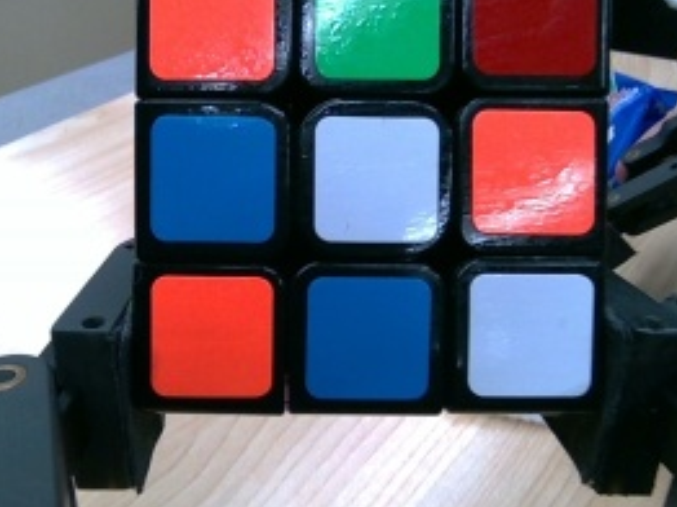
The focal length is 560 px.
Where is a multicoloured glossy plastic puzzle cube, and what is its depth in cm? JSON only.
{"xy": [373, 86], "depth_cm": 7.5}
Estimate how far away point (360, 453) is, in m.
0.207
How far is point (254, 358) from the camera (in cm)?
7.7
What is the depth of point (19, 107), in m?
1.663
